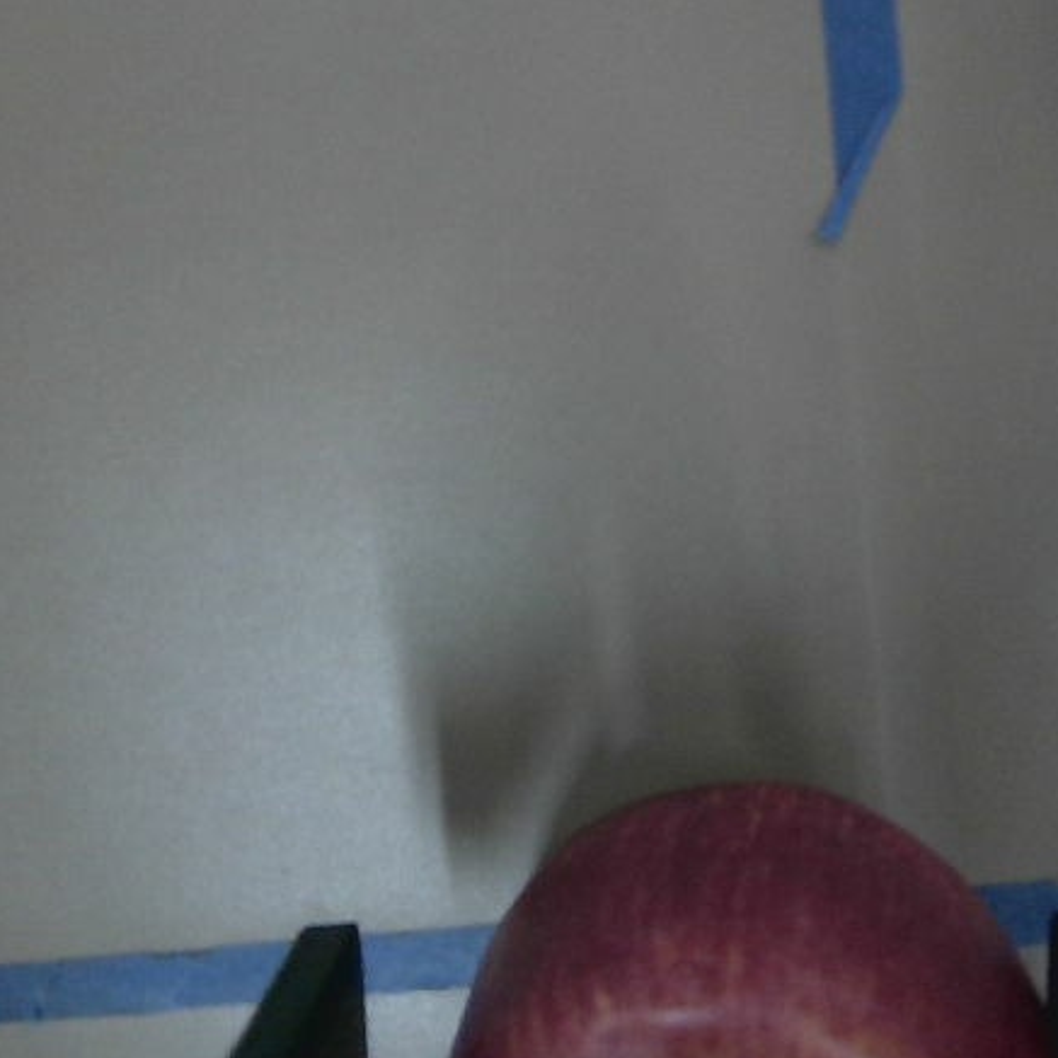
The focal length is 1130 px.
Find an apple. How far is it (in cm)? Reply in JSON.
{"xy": [737, 950], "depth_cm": 12.4}
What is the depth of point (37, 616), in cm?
17.1
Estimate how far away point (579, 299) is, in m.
0.158
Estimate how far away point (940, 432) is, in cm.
15.7
